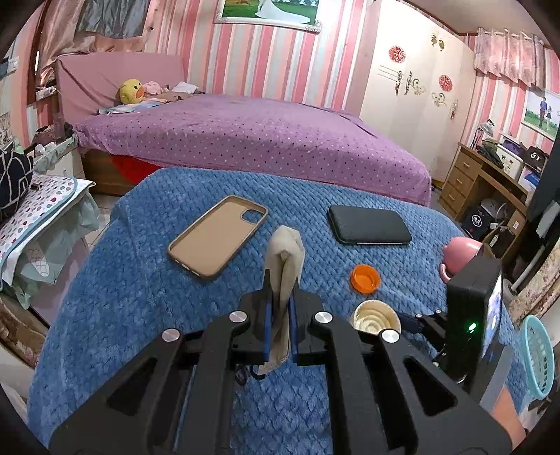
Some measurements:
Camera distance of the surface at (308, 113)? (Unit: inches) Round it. I'd say 60in.
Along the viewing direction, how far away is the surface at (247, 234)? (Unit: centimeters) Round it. Looks like 28cm.
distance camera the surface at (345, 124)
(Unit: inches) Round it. 55in from the camera.
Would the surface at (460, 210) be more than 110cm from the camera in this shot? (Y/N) Y
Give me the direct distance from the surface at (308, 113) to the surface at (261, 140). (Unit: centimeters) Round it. Roughly 87cm.
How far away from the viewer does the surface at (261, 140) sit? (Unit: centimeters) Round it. It's roughly 87cm from the lens.
